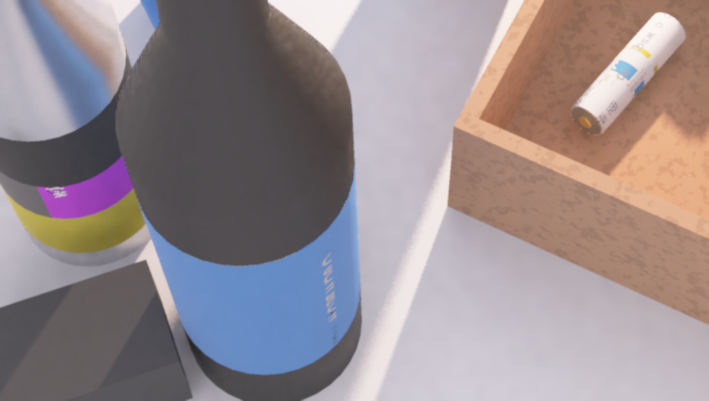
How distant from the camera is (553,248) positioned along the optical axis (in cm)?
64.2

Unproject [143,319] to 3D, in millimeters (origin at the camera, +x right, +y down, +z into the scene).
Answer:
(-85, 48, 588)

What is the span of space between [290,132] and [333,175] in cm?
3.0

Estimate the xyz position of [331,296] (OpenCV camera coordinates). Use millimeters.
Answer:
(-9, 35, 541)

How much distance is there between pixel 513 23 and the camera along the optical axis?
0.611 m

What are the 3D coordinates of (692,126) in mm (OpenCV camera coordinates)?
(155, -34, 670)

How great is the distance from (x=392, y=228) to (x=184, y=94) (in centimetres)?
24.4

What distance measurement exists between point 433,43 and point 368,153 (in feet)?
0.219

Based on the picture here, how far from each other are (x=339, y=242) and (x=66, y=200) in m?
0.136

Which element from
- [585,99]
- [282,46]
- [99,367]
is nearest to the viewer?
[282,46]

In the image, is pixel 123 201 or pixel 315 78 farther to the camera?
pixel 123 201

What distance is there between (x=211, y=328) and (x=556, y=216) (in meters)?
0.159

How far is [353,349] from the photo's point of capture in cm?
62.2

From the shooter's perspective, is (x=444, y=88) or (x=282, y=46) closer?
(x=282, y=46)

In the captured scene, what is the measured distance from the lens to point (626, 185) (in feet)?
1.896

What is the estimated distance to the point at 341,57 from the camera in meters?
0.693

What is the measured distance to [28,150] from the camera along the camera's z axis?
0.550 m

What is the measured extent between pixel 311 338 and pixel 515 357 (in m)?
0.108

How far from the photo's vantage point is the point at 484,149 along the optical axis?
59.5 centimetres

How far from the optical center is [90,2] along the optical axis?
52.9cm

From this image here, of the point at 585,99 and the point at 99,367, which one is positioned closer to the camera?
the point at 99,367

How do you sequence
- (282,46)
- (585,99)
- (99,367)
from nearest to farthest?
1. (282,46)
2. (99,367)
3. (585,99)

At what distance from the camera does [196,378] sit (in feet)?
2.052
